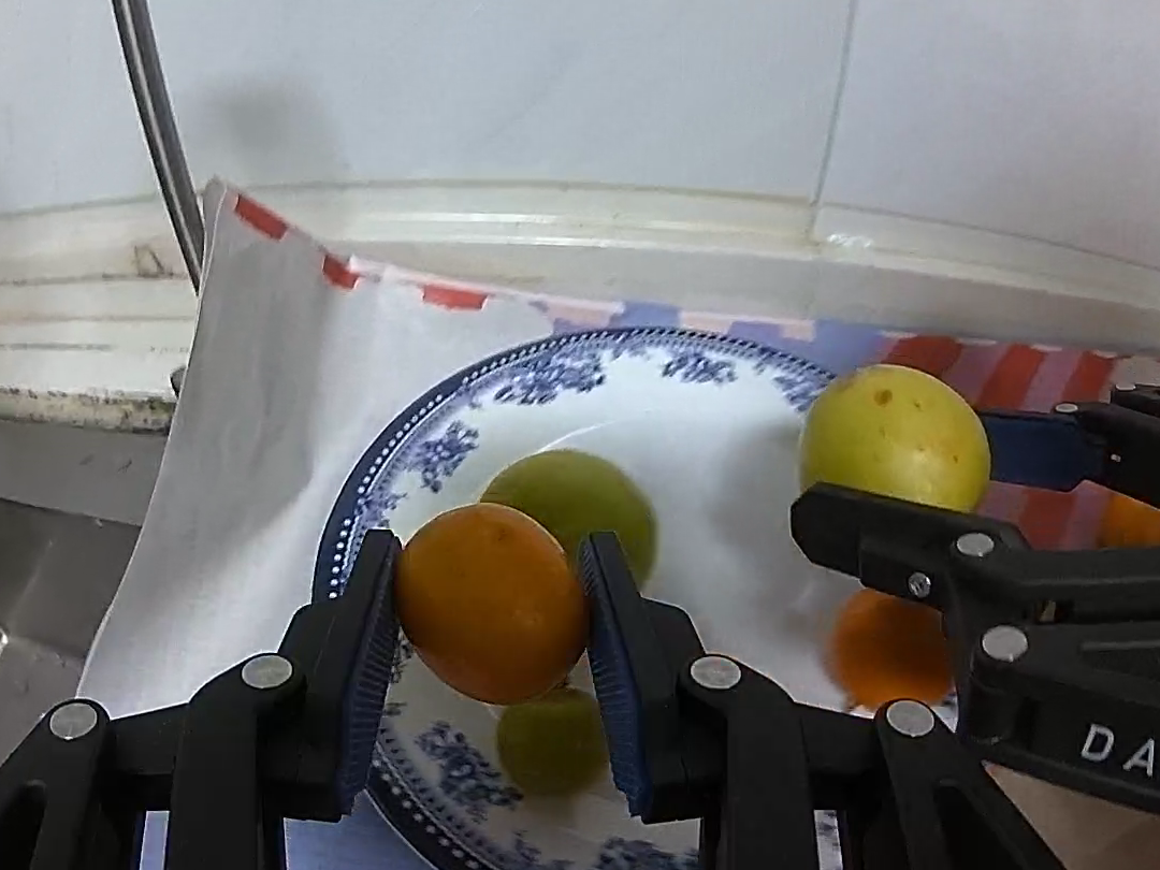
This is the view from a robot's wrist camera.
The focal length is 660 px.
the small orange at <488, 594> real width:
30 millimeters
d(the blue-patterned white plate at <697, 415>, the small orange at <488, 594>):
163 millimeters
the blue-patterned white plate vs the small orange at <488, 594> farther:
The blue-patterned white plate
